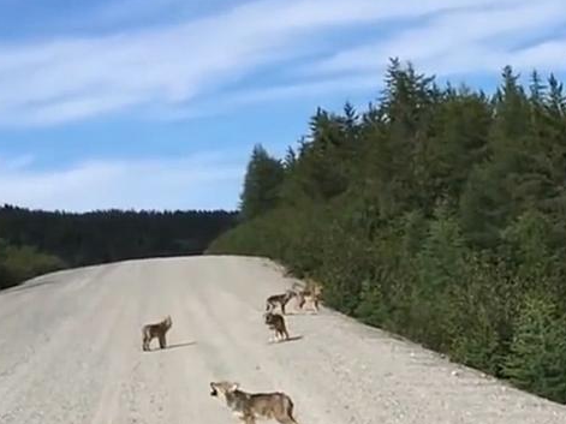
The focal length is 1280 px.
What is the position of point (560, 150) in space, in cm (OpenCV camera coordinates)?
(751, -165, 3476)

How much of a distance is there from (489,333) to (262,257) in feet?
126

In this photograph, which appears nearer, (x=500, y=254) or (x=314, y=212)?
(x=500, y=254)

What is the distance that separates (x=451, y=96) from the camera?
47.3 meters

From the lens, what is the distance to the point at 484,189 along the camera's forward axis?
35.7 m

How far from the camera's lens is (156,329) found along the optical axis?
22076 mm

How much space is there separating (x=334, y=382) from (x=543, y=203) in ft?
59.5

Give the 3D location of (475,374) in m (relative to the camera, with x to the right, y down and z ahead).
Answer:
(2.71, 2.29, 18.00)

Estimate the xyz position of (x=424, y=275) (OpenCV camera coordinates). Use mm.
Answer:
(2986, 1343, 26944)

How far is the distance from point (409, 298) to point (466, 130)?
1620 centimetres

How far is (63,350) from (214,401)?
25.7 ft

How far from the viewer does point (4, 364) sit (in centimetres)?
2145

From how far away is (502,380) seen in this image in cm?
1755

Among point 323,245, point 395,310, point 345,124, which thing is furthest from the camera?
point 345,124

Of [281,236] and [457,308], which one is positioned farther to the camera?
[281,236]

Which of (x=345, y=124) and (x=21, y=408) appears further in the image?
(x=345, y=124)

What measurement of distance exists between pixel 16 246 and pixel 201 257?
19027 mm

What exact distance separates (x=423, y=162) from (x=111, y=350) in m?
21.6

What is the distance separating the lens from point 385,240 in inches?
1437

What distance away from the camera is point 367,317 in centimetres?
2740

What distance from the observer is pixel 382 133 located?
48958 mm

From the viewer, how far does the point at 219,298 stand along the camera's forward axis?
32677 millimetres

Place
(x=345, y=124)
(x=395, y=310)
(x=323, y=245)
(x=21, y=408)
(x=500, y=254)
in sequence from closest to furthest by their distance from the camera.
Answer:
(x=21, y=408), (x=395, y=310), (x=500, y=254), (x=323, y=245), (x=345, y=124)
